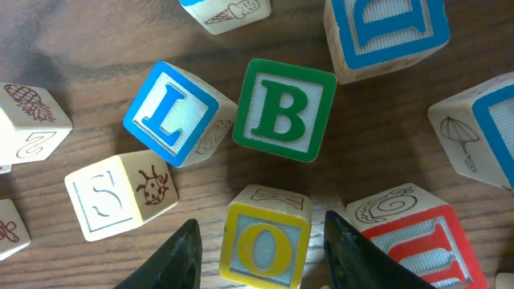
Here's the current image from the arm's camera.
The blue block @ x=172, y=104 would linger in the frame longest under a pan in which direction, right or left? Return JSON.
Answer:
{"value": "left"}
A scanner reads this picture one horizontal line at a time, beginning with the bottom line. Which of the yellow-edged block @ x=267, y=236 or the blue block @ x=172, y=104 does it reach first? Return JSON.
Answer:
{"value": "the yellow-edged block"}
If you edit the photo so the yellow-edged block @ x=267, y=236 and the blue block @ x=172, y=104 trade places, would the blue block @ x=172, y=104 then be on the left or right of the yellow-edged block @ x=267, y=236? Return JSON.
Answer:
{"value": "right"}
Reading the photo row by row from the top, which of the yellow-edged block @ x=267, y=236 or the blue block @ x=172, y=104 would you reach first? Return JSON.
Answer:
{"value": "the blue block"}
